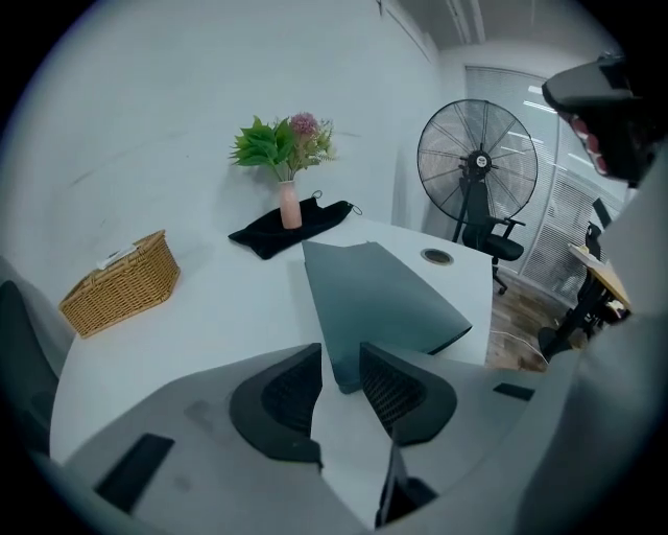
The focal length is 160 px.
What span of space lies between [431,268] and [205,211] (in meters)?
0.541

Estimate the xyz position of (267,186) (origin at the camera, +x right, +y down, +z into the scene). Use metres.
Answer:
(-0.214, -0.247, 0.435)

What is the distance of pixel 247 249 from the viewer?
336mm

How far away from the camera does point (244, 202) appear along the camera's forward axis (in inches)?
15.96

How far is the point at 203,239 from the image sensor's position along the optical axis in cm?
35.6

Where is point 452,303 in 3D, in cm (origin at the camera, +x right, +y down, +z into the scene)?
(15.2, 4.9, 17.8)

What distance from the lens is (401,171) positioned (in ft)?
3.164

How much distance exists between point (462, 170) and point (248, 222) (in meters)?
1.150

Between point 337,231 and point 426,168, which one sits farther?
point 426,168

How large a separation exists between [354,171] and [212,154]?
1.873ft

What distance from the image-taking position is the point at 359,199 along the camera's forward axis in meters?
0.764

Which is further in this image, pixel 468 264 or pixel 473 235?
pixel 473 235

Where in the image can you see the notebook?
[381,298]

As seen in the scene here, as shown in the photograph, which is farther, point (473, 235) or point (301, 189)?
point (473, 235)

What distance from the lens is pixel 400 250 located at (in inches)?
11.95

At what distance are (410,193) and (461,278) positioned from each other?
1220 millimetres

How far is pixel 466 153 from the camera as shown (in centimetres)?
65.0

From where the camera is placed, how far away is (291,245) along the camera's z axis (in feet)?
1.114
